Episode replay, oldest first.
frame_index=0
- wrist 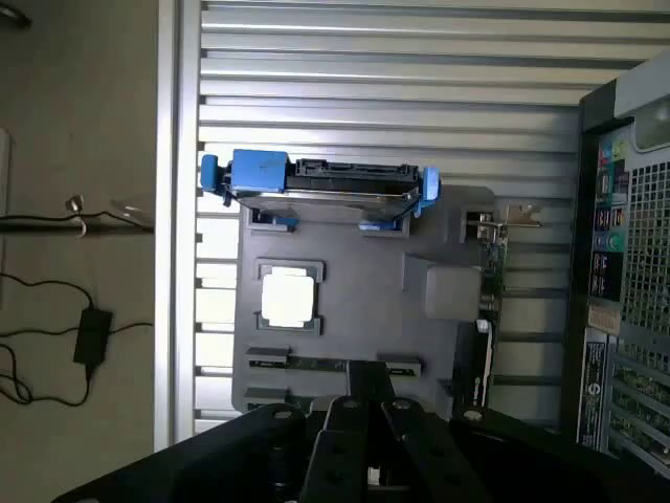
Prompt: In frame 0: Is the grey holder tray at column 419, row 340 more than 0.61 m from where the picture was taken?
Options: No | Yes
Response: No

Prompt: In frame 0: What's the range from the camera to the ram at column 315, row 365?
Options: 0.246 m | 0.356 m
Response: 0.356 m

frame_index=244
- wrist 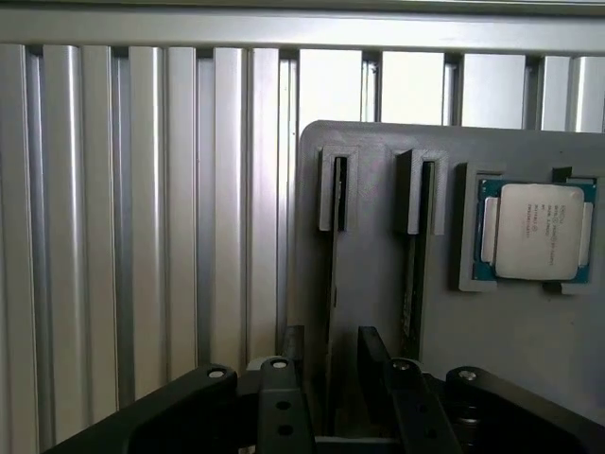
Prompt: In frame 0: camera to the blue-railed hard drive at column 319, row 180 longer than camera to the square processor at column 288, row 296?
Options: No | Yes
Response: No

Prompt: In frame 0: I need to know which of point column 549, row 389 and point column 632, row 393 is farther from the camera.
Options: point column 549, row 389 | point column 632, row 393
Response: point column 549, row 389

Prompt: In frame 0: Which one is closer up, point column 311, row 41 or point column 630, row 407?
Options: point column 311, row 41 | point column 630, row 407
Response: point column 630, row 407

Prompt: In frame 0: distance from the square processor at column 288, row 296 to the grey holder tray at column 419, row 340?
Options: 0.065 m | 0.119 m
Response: 0.119 m

